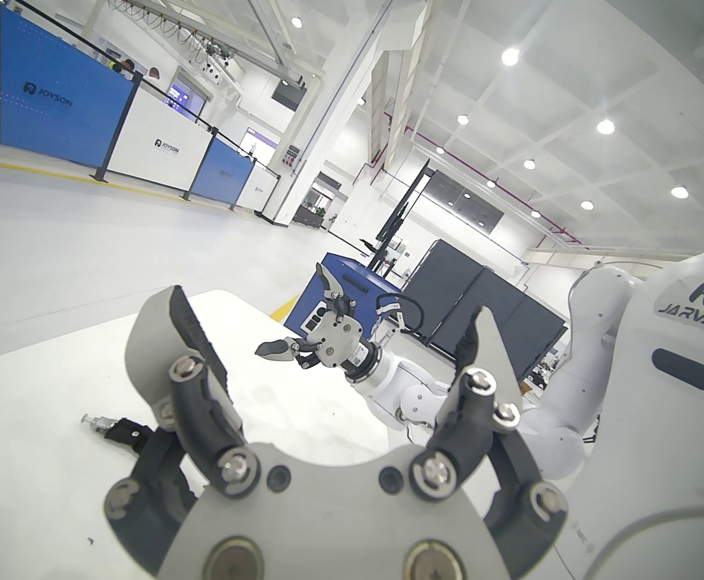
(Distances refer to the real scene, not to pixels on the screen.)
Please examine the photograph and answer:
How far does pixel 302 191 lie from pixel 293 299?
12.050ft

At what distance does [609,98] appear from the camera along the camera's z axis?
3046 mm

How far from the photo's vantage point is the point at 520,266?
6650 millimetres

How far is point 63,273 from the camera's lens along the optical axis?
4.305 feet

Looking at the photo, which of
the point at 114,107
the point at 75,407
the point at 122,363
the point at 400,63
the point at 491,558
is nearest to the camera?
the point at 491,558

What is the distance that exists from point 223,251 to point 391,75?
523.2 centimetres

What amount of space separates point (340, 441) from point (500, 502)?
0.502 meters

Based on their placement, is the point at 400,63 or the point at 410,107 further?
the point at 410,107

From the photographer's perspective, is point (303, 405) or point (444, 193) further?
point (444, 193)

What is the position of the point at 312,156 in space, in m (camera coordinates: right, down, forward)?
(-0.491, -2.829, 5.320)

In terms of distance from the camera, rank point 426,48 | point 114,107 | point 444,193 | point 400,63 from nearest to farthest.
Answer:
1. point 114,107
2. point 426,48
3. point 400,63
4. point 444,193

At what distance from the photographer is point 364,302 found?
125.5cm

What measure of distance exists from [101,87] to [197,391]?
3.603 metres

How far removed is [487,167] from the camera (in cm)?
609.3

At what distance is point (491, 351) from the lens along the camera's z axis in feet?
0.308

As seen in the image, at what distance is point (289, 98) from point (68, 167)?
16.330 feet

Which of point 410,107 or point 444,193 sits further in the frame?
point 444,193

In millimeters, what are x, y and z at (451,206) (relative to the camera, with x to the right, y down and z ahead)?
(2913, -2231, 6606)

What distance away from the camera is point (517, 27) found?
2.998m

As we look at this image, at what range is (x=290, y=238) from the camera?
5.604m

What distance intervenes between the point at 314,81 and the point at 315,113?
75.6cm

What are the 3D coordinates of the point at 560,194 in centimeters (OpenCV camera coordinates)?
(471.0, -211.2, 526.5)

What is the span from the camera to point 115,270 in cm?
160.7
